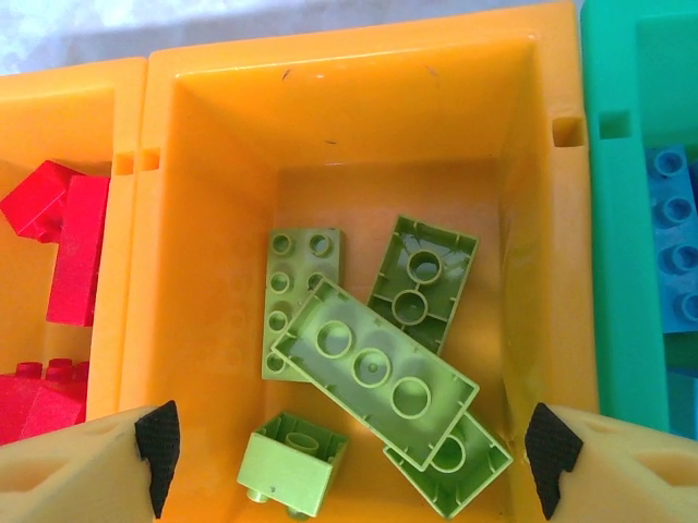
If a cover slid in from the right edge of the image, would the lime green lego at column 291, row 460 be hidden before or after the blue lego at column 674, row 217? after
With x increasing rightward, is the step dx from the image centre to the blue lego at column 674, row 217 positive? yes
